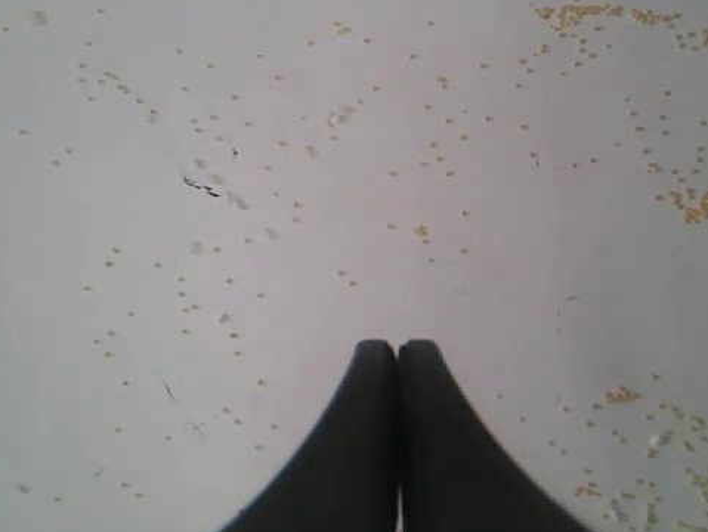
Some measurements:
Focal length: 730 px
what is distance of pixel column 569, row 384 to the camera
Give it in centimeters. 23.4 cm
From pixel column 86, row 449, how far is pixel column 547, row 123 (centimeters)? 19.0 cm
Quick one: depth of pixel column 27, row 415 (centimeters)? 26.2 cm
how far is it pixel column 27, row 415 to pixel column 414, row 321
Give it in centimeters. 13.7 cm
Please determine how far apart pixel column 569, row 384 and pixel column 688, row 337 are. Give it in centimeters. 4.0 cm
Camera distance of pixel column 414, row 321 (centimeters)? 24.2 cm
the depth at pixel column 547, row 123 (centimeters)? 23.6 cm
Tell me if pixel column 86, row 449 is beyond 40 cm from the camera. no
